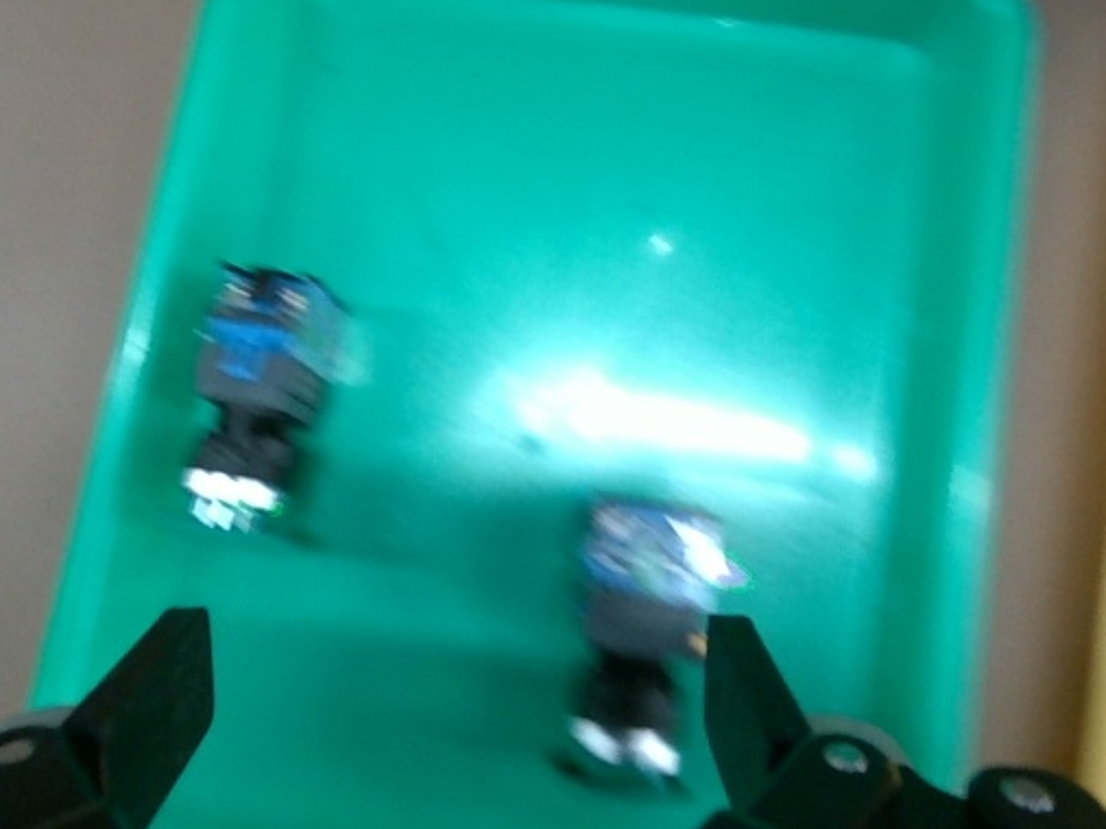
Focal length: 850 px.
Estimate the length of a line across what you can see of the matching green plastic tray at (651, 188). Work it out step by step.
True size ~ 25.1 cm
Edges: (119, 352), (997, 427)
Size in the image = sqrt((997 - 119)**2 + (427 - 352)**2) = 881 px
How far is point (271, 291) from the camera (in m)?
0.241
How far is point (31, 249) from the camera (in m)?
0.285
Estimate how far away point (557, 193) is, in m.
0.272
